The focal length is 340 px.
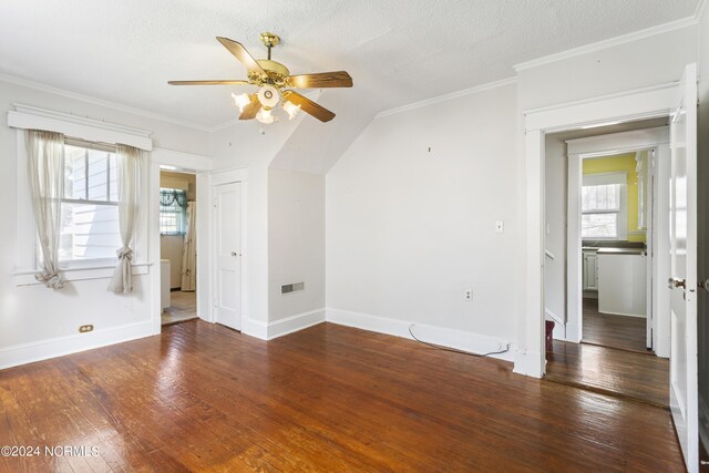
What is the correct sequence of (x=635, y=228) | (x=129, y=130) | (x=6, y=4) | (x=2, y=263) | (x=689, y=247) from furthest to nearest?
(x=635, y=228), (x=129, y=130), (x=2, y=263), (x=6, y=4), (x=689, y=247)

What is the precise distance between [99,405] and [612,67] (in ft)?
14.9

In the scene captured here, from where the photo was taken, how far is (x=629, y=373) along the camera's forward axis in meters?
2.90

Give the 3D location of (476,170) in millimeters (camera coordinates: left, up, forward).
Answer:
(-1247, 677, 3457)

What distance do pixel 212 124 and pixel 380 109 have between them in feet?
7.47

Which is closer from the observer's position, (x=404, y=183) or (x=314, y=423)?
(x=314, y=423)

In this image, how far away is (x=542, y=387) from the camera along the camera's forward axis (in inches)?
106

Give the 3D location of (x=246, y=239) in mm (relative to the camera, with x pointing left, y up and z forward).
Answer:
(1343, -41, 4219)

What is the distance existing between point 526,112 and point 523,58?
433mm

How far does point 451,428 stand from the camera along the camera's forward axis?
217cm

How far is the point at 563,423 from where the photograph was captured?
2.19m

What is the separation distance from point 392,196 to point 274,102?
6.70ft

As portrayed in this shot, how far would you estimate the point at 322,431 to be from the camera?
7.02ft

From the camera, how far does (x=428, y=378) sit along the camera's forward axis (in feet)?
9.51

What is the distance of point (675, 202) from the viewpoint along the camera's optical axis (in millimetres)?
2018

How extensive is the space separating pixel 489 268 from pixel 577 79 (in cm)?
177

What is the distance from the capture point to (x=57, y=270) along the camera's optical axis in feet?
11.1

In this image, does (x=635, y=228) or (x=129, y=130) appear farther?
(x=635, y=228)

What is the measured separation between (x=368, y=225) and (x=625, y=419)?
2949 millimetres

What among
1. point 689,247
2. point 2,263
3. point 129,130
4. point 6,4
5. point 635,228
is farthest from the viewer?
point 635,228

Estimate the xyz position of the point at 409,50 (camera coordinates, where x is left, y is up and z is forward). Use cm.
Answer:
(-43, 147, 268)

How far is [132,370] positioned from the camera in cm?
309

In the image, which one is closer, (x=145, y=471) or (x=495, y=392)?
(x=145, y=471)
